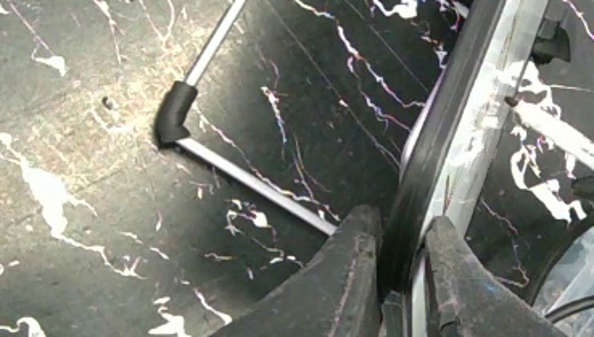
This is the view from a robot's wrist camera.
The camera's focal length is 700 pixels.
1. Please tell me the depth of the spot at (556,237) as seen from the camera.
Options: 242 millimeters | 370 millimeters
370 millimeters
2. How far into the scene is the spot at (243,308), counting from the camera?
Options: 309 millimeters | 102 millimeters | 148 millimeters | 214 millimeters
309 millimeters
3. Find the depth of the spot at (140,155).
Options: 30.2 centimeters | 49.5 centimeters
30.2 centimeters
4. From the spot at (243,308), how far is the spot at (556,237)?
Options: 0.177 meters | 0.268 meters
0.177 meters
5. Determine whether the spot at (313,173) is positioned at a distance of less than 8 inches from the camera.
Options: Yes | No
No
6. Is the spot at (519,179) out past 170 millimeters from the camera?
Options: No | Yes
Yes
